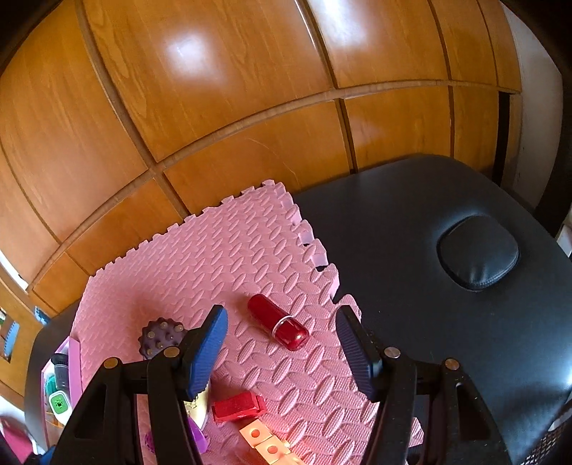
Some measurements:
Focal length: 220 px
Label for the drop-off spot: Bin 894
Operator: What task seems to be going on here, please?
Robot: Picking up or sorting small objects
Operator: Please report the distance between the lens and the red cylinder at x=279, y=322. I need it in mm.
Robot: 187
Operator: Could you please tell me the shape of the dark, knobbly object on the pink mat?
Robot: It is round, like a ball covered in small bumps.
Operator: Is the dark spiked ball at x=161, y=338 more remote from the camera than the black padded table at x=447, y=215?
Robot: No.
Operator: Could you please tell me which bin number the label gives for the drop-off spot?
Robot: Bin 894
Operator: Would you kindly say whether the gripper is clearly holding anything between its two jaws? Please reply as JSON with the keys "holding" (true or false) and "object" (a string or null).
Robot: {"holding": false, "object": null}
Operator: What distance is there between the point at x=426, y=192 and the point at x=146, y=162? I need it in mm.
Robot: 517
